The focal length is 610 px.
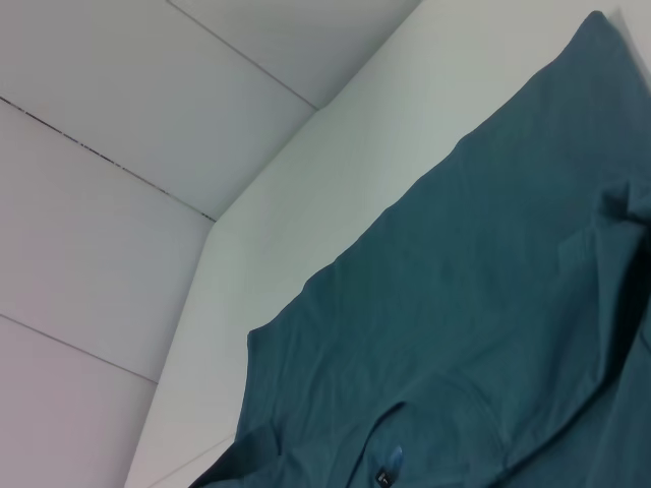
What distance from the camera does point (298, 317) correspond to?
71.1 cm

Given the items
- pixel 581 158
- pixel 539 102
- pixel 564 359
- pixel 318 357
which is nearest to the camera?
pixel 564 359

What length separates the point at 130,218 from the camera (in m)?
1.197

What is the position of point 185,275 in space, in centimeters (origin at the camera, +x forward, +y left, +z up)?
(122.8, 29.0, -5.5)

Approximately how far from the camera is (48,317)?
1035mm

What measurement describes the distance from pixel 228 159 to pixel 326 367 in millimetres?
678

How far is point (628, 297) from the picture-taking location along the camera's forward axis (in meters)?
0.336

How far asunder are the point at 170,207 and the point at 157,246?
0.309ft

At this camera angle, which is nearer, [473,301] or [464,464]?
[464,464]

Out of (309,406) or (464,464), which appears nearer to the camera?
(464,464)

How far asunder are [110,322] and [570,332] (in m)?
0.908

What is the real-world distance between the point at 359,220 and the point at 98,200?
0.659 metres

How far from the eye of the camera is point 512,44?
0.613 metres

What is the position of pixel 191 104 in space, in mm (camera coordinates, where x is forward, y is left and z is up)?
(1087, 245, 252)

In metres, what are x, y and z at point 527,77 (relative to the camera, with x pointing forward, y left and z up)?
(0.557, -0.176, 0.152)

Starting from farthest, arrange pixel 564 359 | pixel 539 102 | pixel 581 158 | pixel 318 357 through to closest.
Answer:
pixel 318 357 > pixel 539 102 > pixel 581 158 > pixel 564 359

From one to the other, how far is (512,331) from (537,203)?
0.340 ft

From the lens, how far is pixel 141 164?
1.197 meters

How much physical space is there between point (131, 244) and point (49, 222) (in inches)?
5.88

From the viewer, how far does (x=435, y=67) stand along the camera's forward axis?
0.748m

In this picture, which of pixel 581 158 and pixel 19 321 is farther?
pixel 19 321

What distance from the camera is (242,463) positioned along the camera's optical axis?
629 millimetres

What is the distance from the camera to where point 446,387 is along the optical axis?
433 mm
